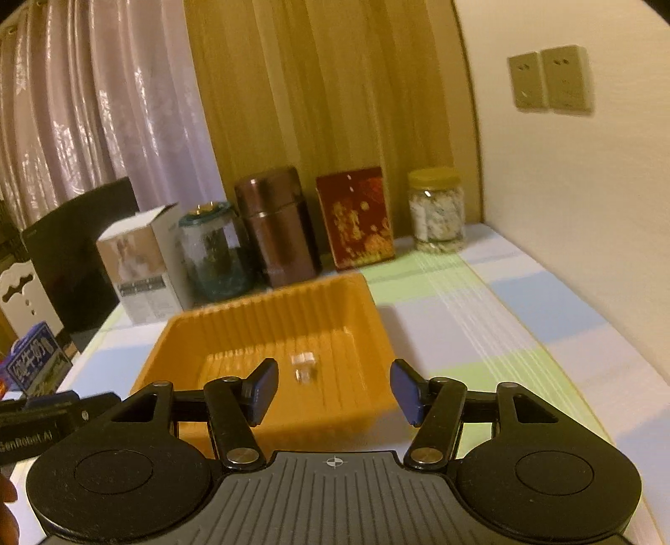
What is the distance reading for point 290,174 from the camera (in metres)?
0.47

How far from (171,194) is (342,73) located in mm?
1162

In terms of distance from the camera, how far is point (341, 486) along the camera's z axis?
4.9 centimetres

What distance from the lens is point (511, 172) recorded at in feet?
1.50

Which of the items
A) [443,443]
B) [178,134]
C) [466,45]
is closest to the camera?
[443,443]

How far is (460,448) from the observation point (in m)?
0.21

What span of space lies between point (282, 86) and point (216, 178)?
38.31 inches

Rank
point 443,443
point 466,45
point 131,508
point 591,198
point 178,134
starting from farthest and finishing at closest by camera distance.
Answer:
point 178,134 → point 466,45 → point 591,198 → point 443,443 → point 131,508

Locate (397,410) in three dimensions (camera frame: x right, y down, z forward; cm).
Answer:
(5.9, 11.4, 27.8)

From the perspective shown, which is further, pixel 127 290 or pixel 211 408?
pixel 127 290

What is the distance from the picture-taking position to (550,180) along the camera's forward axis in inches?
14.15

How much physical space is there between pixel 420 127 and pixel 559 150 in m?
0.27

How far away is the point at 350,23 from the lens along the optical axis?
0.41 meters

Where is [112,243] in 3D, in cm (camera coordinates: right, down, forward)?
(-37.9, -8.0, 43.3)

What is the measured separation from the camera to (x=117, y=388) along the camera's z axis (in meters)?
0.37

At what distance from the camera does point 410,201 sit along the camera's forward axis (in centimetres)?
52.5

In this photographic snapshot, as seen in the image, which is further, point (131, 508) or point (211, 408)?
point (211, 408)

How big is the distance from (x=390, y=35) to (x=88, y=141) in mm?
1495

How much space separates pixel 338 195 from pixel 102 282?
67.1 centimetres

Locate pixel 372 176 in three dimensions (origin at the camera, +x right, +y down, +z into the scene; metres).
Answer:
(0.058, -0.177, 0.463)

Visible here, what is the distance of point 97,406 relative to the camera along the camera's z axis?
0.15 m

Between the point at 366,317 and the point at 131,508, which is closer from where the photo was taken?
the point at 131,508

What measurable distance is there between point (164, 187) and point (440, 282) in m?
1.36
